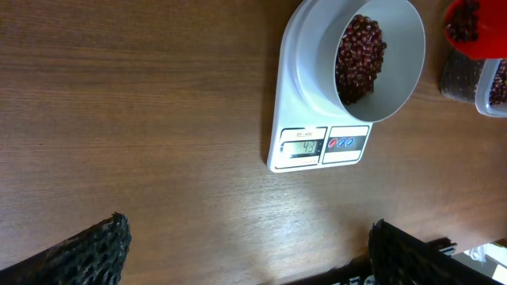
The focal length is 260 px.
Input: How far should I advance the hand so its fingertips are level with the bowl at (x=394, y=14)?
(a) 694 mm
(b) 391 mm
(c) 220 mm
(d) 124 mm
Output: c
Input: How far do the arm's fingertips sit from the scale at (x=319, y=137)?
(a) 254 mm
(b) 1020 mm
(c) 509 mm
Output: a
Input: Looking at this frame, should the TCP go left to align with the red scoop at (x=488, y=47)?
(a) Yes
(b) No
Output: b
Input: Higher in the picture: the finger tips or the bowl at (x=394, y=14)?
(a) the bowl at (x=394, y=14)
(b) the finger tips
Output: a
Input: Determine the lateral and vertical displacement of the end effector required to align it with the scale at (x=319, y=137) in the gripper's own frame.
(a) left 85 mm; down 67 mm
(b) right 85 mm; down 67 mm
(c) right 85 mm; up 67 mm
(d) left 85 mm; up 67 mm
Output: b
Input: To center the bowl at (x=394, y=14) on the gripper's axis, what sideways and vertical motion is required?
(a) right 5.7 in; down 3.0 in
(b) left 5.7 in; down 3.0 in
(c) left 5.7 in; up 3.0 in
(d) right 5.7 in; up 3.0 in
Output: d
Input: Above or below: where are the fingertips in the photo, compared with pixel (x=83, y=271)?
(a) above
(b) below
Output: a
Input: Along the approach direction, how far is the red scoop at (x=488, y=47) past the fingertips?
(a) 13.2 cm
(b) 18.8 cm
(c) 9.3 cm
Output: a
